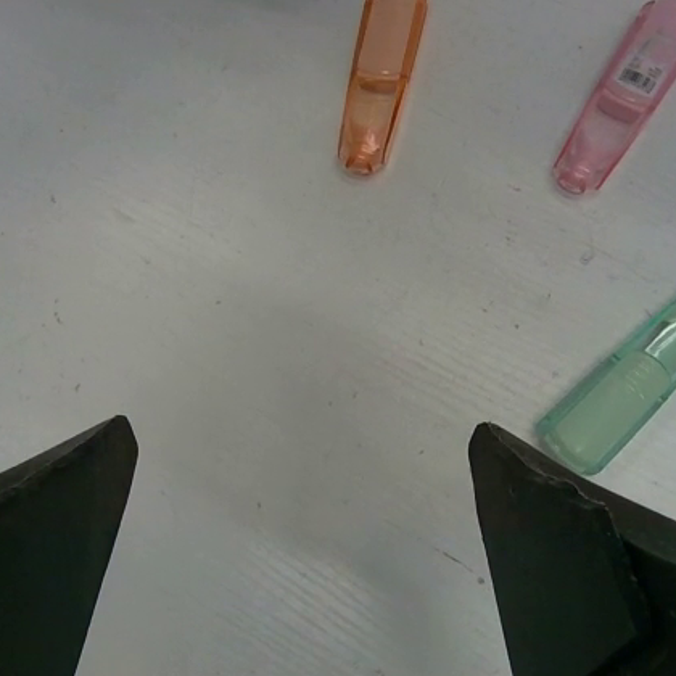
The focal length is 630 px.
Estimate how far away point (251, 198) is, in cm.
27.5
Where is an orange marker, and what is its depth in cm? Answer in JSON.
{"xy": [396, 4], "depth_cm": 26.5}
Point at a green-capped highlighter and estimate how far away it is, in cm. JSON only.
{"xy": [593, 422], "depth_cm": 22.9}
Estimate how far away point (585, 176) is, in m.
0.246
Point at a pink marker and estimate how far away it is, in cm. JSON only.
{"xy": [668, 28], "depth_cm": 24.6}
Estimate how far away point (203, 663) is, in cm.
24.7
